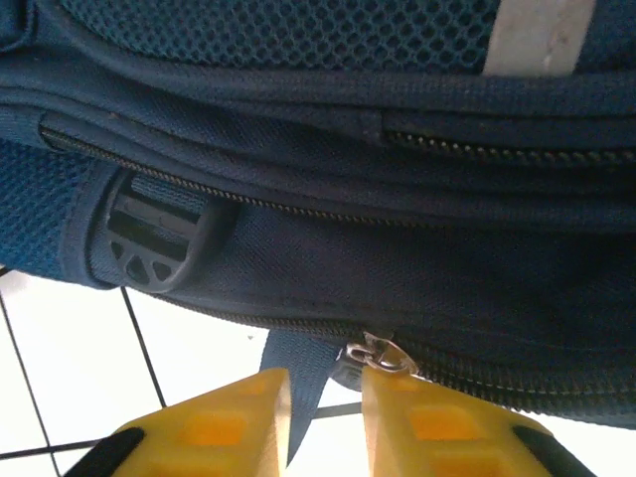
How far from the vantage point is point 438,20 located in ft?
0.189

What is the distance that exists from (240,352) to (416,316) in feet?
0.288

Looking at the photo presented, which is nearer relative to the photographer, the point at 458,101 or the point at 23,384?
the point at 458,101

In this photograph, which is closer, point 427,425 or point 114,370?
point 427,425

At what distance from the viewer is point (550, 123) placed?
6.0 centimetres

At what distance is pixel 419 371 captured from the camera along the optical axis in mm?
83

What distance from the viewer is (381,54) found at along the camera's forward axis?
62 millimetres

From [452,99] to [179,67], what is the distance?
0.050m

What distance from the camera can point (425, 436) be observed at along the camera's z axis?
0.071 metres

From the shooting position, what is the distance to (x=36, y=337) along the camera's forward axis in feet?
0.676

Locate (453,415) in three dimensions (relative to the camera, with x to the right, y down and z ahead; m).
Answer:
(0.024, 0.031, 0.070)

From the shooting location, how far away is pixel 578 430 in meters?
0.106

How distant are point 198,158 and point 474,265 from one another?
0.197 ft

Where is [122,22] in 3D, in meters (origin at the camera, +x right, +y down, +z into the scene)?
(-0.039, -0.044, 0.077)

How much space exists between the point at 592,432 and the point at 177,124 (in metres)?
0.129

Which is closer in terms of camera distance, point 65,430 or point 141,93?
point 141,93

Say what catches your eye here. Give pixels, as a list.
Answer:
- black buckle [149,238]

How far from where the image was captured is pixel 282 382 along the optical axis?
83 millimetres
